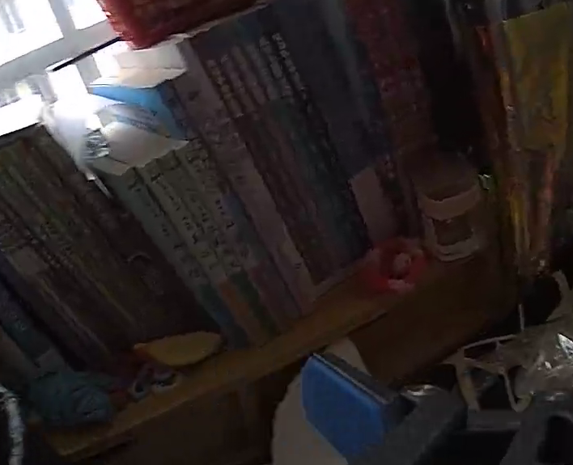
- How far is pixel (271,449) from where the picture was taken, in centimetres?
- 42.6 centimetres from the camera.
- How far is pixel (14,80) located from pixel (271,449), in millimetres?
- approx 440 millimetres
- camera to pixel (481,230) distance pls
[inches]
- It's about 18.5 inches away.
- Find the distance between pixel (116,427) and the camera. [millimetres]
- 405 millimetres.
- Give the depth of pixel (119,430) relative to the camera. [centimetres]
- 40.2 centimetres from the camera.
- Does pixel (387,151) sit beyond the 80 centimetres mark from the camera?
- No
